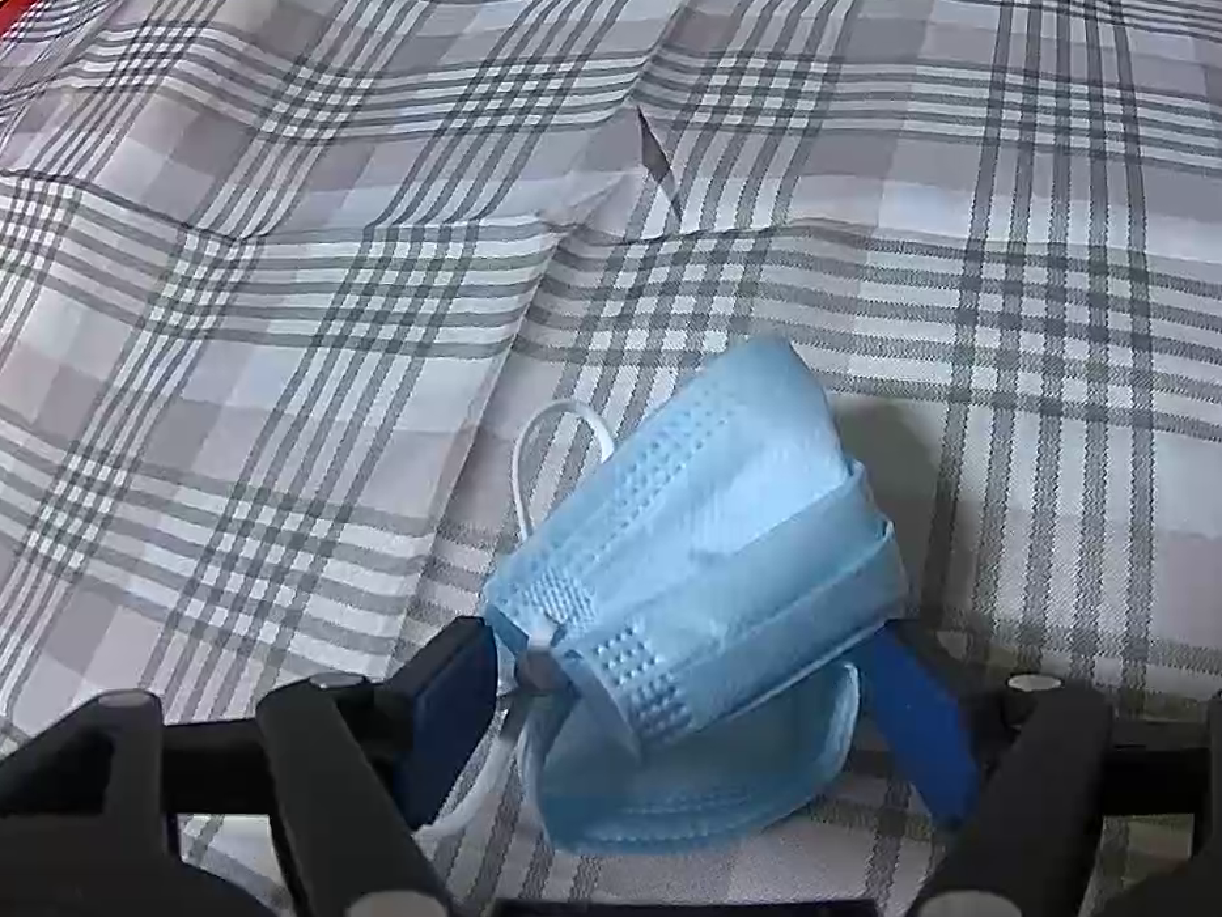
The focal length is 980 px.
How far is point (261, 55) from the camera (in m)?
0.368
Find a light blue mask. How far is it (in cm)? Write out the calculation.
Location: (682, 608)
Opposite edges: (516, 661), (892, 538)
Apparent span = √((892 - 516)² + (661 - 538)²) = 396 px
Actual span ≈ 5.5 cm
Depth = focal length × actual span / apparent span = 980 × 5.5 / 396 = 13.6 cm
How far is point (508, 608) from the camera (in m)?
0.135
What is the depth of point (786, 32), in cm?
32.1
